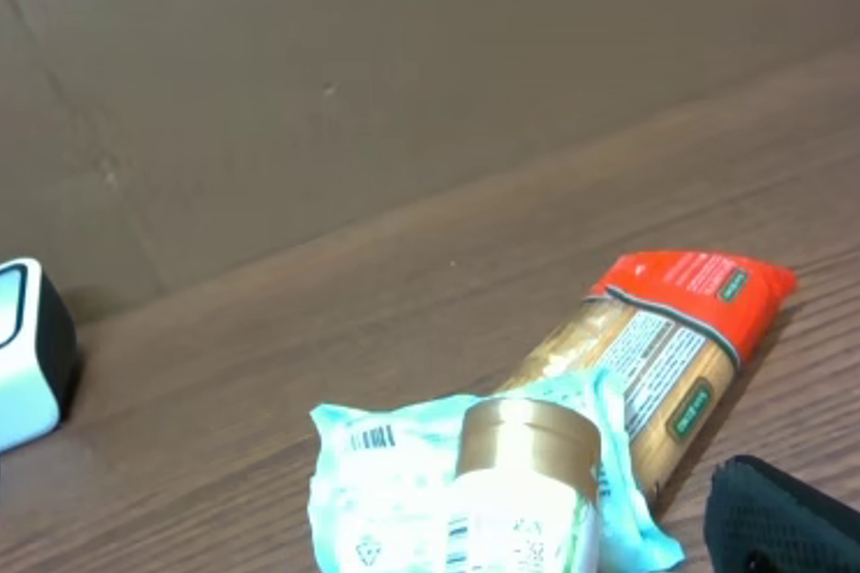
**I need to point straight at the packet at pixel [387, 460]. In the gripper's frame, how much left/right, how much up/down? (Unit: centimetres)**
1.3 centimeters to the right; 13.5 centimeters down

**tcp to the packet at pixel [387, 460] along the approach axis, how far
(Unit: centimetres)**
approx. 15.2 centimeters

